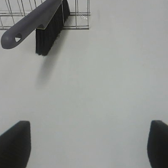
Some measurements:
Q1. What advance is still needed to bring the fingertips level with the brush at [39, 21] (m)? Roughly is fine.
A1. 0.38

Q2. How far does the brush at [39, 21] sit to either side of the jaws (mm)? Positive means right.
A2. -103

